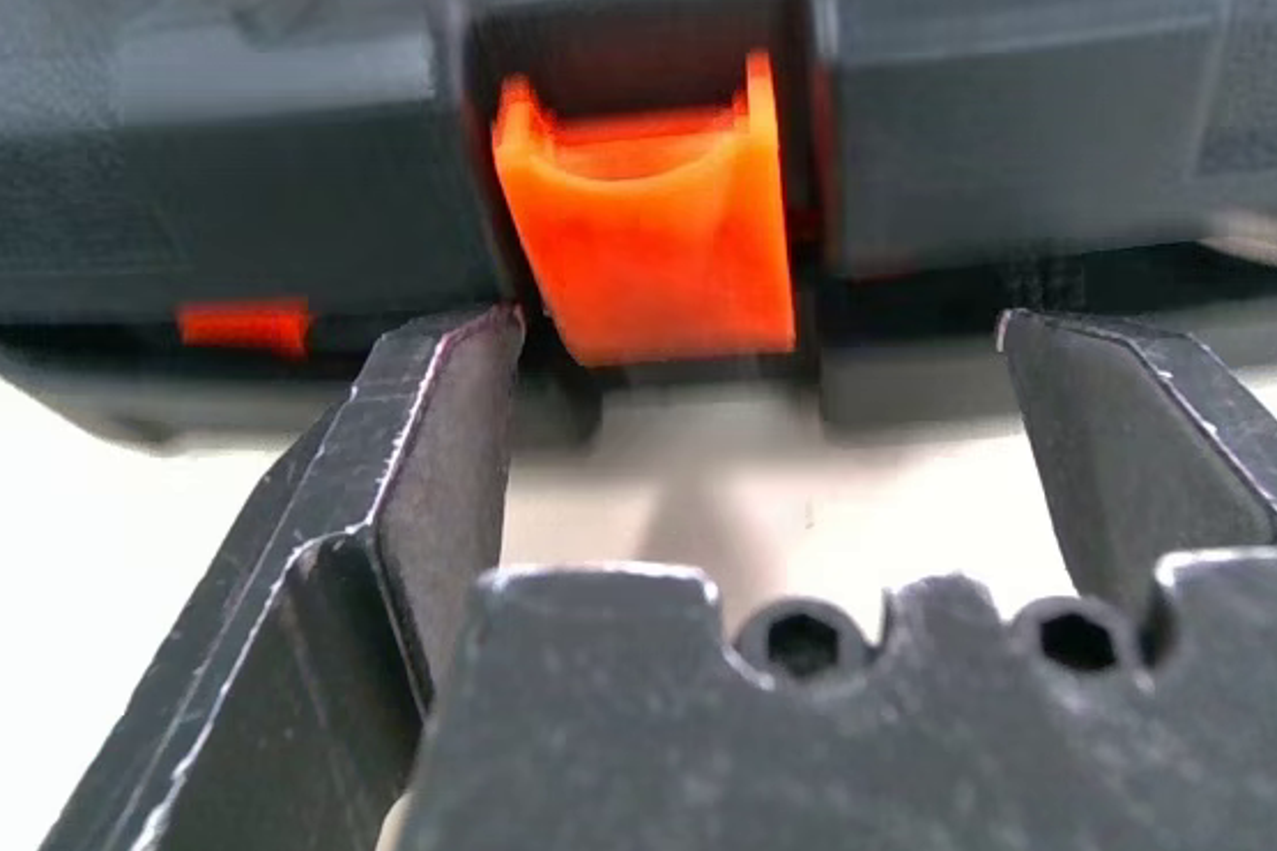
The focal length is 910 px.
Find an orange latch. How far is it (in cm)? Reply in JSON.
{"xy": [650, 217], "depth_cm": 8.6}
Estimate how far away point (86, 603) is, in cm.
13.3
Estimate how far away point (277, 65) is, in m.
0.088
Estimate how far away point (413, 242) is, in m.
0.095
